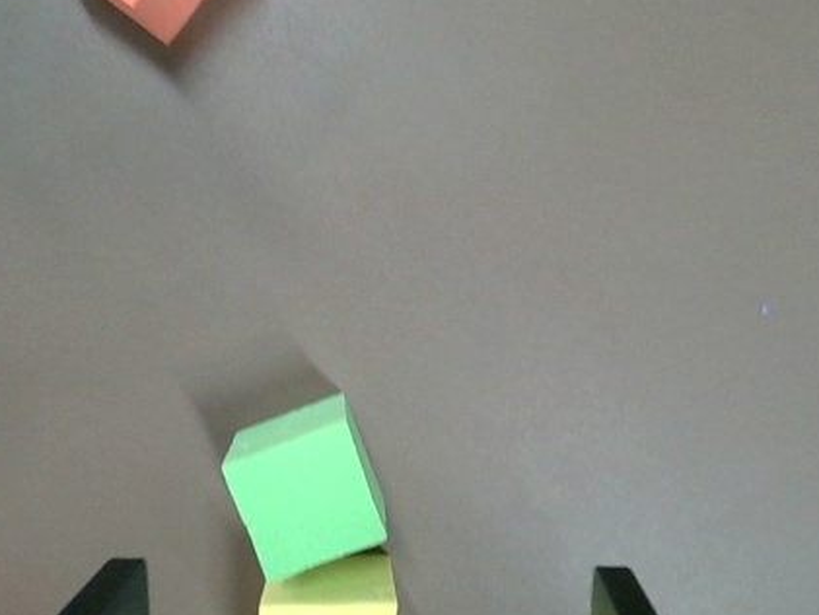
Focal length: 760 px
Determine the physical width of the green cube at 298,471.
6.2 centimeters

